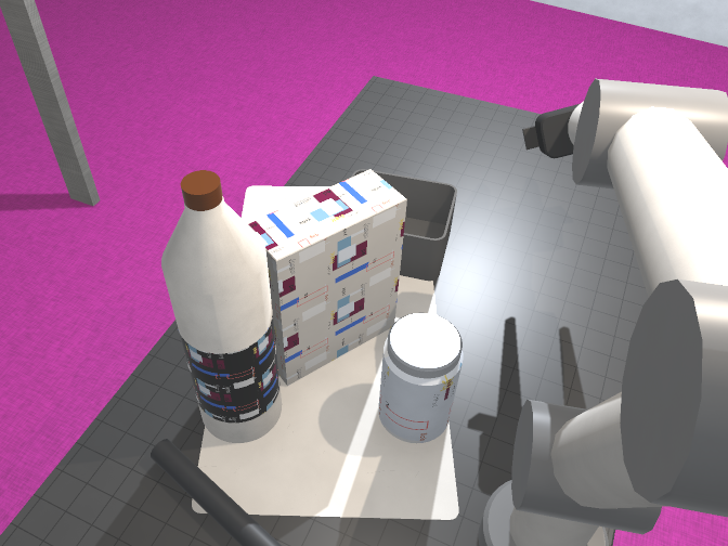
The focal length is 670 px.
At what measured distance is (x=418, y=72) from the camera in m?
2.661

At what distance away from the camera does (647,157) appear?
1.415 ft

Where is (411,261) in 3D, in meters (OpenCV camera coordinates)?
(0.059, -0.014, 0.847)

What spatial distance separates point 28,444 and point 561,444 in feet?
4.552

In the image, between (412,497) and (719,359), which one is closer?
(719,359)

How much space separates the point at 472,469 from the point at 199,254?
36.2 cm

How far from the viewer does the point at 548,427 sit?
0.494 metres

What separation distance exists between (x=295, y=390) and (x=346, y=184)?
0.775ft

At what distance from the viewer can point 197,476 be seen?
2.098ft

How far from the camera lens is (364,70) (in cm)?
265.9

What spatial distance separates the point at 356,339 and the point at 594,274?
330 millimetres

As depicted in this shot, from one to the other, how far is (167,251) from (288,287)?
0.136m

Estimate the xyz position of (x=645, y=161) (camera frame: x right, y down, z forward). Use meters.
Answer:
(0.174, -0.069, 0.429)

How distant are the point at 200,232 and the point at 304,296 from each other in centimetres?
17.4

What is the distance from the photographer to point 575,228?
94.3cm

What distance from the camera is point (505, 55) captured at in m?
2.762

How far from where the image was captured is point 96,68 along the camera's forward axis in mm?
2633

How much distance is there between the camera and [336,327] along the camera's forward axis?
2.400 feet

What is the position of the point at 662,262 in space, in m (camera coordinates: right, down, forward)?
(0.143, -0.005, 0.333)
